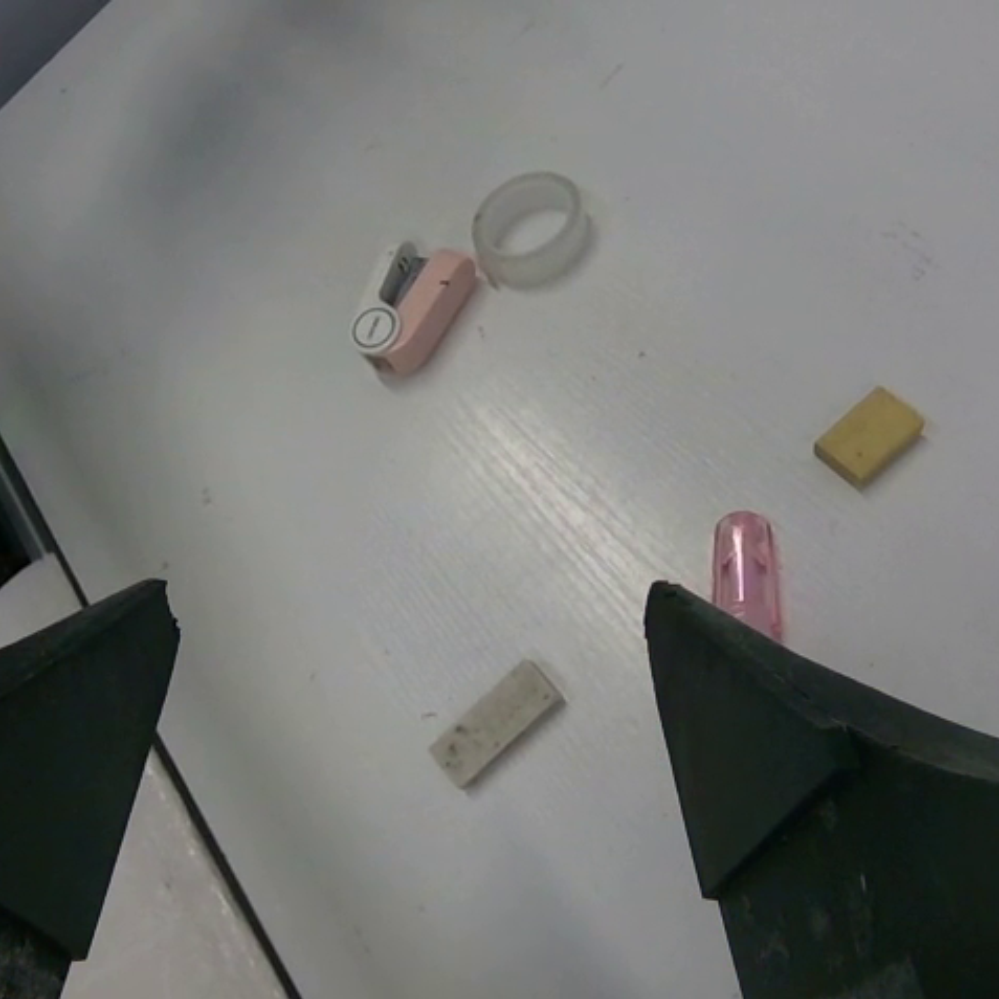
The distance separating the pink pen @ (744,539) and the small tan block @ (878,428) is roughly 6 cm.
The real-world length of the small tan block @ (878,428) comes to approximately 4 cm.
